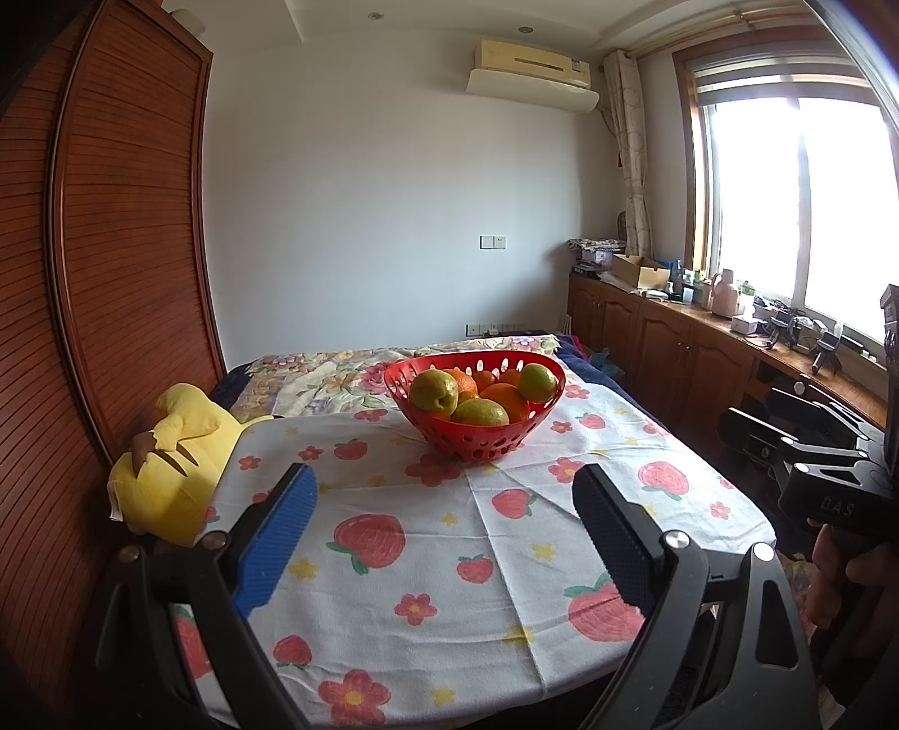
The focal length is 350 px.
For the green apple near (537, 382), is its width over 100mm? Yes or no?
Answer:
No.
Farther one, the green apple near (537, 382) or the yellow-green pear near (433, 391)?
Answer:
The green apple.
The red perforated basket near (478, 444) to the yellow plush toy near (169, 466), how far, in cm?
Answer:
The distance is about 55.4cm.
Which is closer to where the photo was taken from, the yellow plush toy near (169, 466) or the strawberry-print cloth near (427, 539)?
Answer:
The strawberry-print cloth is closer.
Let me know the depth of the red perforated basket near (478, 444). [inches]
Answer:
Roughly 15.5in.
